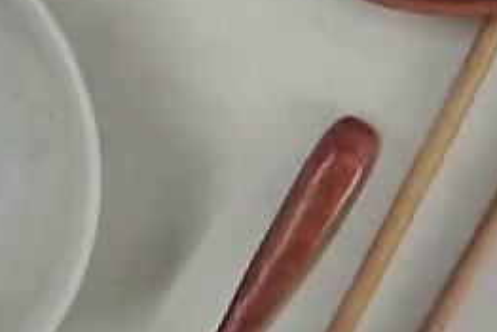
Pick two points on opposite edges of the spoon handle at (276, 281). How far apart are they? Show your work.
Physical size ~ 1.4 cm
Edge pixels: (250, 267), (293, 291)
Apparent size = sqrt((293 - 250)**2 + (291 - 267)**2) = 49 px
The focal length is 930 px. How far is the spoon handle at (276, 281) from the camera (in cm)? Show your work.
Depth = focal length * physical size / apparent size = 930 * 1.4 / 49 = 26.6 cm
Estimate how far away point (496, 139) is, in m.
0.259
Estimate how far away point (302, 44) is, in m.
0.257
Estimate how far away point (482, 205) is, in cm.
26.2
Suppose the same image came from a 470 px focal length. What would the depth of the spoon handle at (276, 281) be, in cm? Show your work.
Depth = focal length * physical size / apparent size = 470 * 1.4 / 49 = 13.4 cm
